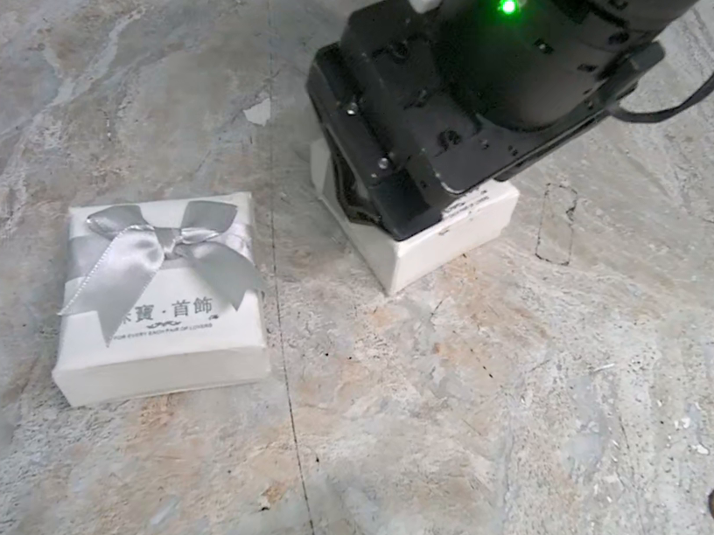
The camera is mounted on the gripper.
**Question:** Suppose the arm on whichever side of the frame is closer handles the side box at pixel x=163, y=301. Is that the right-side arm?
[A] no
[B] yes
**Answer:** A

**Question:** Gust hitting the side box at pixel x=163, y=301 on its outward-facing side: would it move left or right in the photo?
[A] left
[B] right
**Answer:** B

